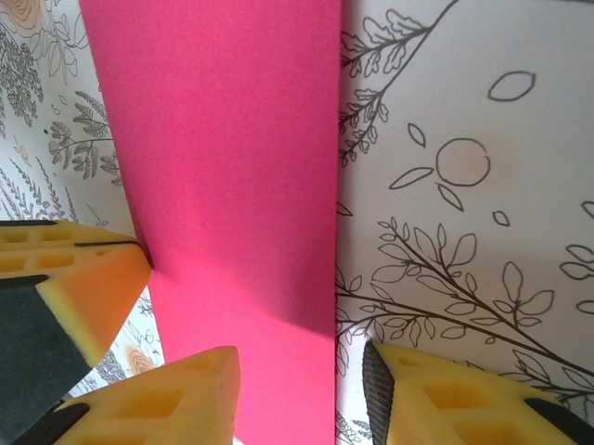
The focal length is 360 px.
### Which way is the paper at column 231, row 167 from the gripper, left or right?
The answer is left.

### Along the approach direction, how far must the gripper still advance to reach the paper at column 231, row 167?
About 2.4 centimeters, forward only.

### Before grasping, in my camera's picture, do I need to go up or down to point straight at the paper at column 231, row 167?
Go up to aim at the paper at column 231, row 167.

